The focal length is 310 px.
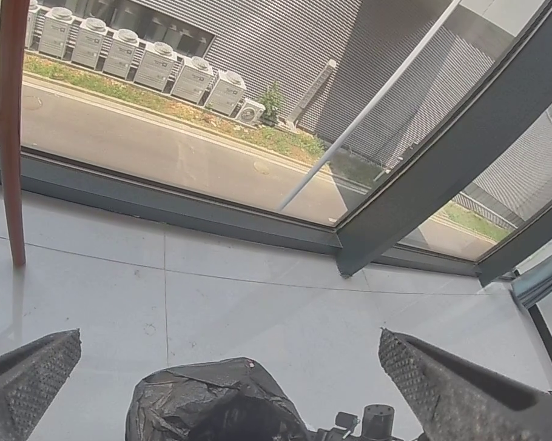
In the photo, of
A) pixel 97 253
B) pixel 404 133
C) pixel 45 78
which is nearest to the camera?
pixel 45 78

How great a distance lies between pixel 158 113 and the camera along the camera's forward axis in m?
0.629

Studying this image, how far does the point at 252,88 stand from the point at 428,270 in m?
1.395

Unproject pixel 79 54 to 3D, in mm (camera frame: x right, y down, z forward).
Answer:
(-370, -316, 476)

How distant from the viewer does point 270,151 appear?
804 millimetres

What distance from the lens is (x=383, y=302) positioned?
3.931 feet

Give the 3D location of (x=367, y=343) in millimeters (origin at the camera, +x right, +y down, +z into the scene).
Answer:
(308, 403, 1018)

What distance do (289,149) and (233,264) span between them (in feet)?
1.137

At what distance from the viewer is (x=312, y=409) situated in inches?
29.70

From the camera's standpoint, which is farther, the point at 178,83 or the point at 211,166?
the point at 211,166

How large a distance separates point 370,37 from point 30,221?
0.865 meters

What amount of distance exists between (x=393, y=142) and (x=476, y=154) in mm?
238

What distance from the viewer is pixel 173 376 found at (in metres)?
0.385

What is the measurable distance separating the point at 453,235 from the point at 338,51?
1.330 m

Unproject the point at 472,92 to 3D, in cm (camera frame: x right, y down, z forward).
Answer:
(58.4, -34.9, 81.2)

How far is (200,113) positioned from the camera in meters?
0.662

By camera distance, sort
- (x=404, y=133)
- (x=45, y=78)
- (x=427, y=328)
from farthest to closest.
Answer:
(x=427, y=328) → (x=404, y=133) → (x=45, y=78)

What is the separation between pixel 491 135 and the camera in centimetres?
77.3

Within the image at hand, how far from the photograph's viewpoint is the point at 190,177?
0.806 m

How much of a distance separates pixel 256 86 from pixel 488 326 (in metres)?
1.941

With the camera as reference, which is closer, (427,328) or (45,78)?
(45,78)

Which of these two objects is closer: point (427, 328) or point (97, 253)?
point (97, 253)

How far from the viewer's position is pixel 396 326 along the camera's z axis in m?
1.167
